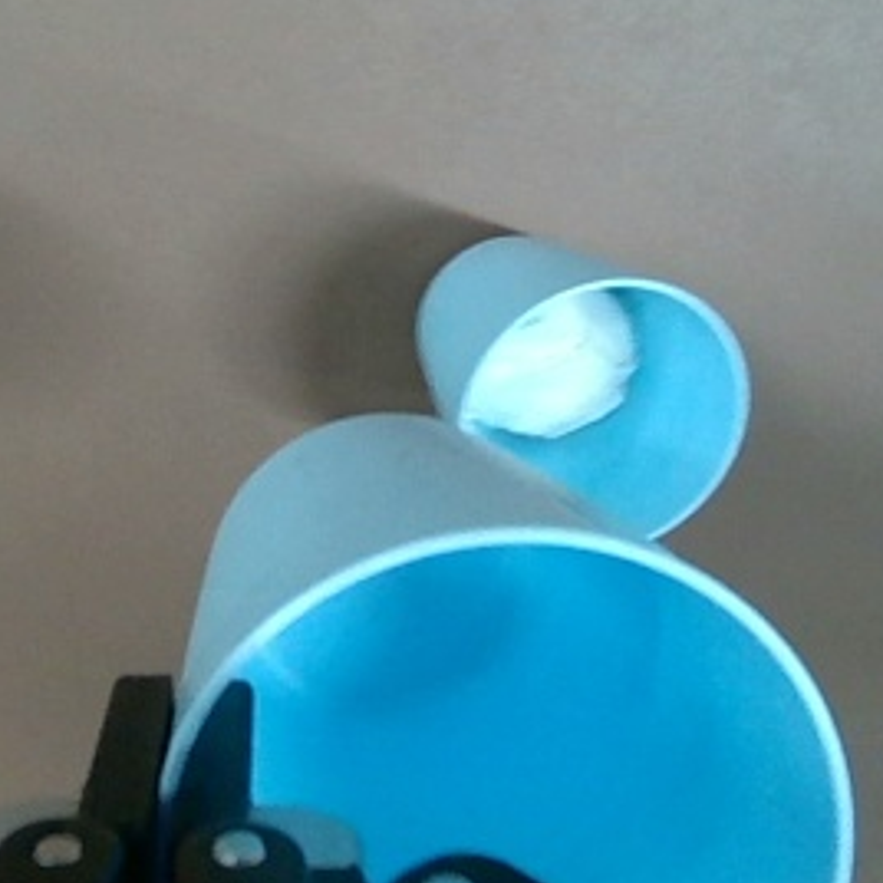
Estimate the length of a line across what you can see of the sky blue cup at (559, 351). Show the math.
Actual span ≈ 9.9 cm
Edges: (437, 278), (734, 456)
Apparent span = √((734 − 437)² + (456 − 278)²) = 346 px
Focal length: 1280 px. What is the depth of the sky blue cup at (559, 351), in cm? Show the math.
Distance = focal length × actual span ÷ apparent span = 1280 × 9.9 ÷ 346 = 36.6 cm
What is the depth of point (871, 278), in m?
0.414
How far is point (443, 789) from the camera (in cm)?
19.9
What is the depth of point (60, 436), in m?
0.394
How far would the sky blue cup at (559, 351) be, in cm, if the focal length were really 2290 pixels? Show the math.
Distance = focal length × actual span ÷ apparent span = 2290 × 9.9 ÷ 346 = 65.5 cm
